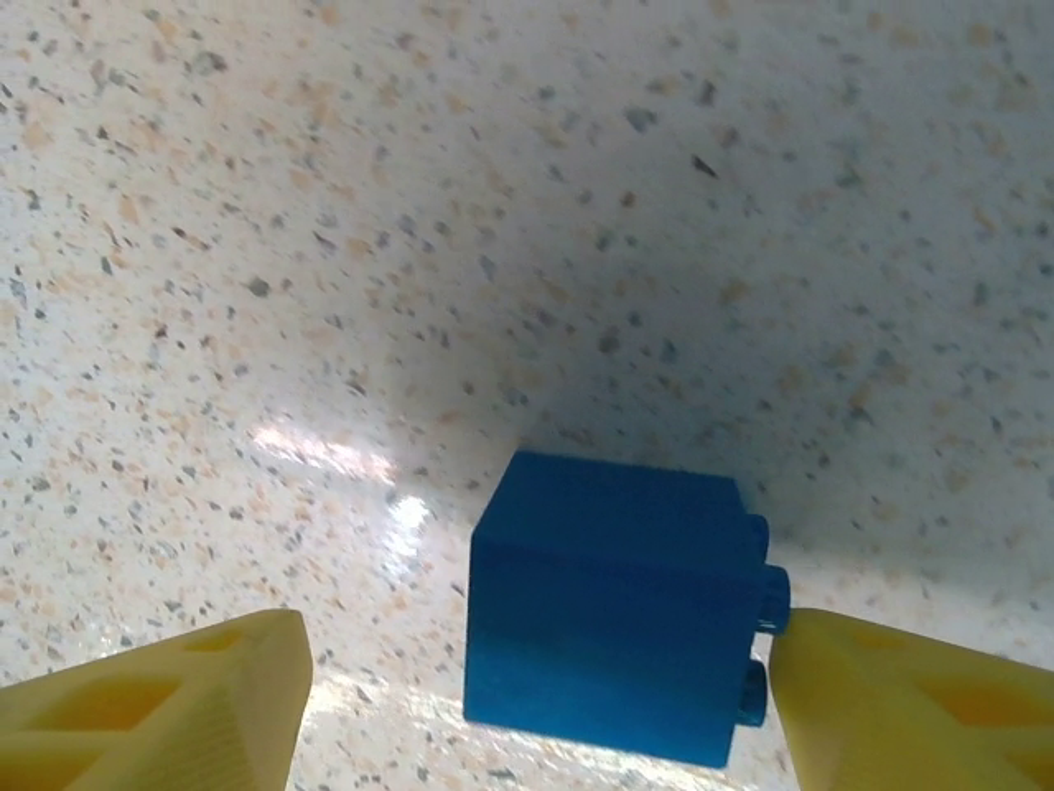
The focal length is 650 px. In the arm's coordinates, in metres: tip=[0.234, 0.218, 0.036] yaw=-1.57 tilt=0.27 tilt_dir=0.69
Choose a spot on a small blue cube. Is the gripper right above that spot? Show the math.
Small blue cube: pixel (610, 612)
Spot straight below the gripper: (538, 641)
Gap right in the picture: about 0.010 m
Gap up in the picture: about 0.009 m
Picture right, in the arm's axes = (cos(yaw), sin(yaw)) = (cos(-1.57), sin(-1.57)) = (0.001, -1.000)
Picture up, in the arm's axes = (-sin(yaw), cos(yaw)) = (1.000, 0.001)
Move = gap right * picture right + gap up * picture up = 0.010 * (0.001, -1.000) + 0.009 * (1.000, 0.001) = (0.009, -0.010) m
Goal = tip + move = (0.234, 0.218) + (0.009, -0.010) = (0.243, 0.208) m
Length of the move = sqrt(0.009^2 + (-0.010)^2) = 0.013 m
Lined up (within 0.02 m)? 0.013 < 0.02, so yes
